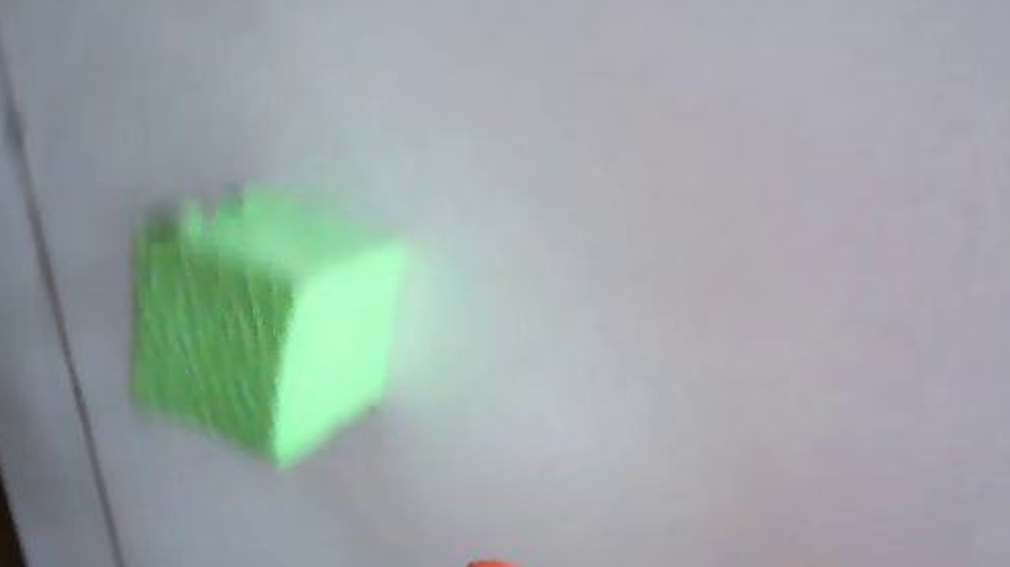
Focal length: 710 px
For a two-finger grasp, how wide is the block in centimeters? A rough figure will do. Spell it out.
four centimetres
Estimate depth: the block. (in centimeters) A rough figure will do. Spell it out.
ten centimetres
